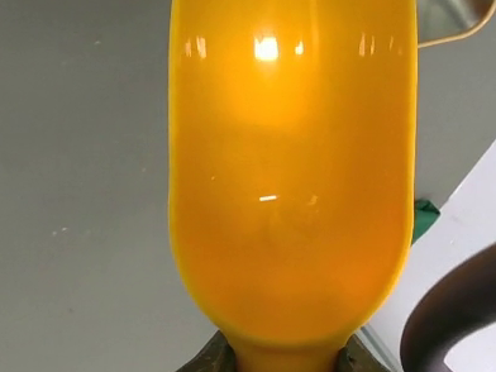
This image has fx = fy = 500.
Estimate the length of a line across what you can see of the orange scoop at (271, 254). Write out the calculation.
Physical size: about 5.1 cm
Edges: (175, 254), (405, 254)
Size in the image = 405 - 175 = 230 px
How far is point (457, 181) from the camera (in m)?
0.587
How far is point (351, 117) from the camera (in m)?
0.101
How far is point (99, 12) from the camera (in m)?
0.185
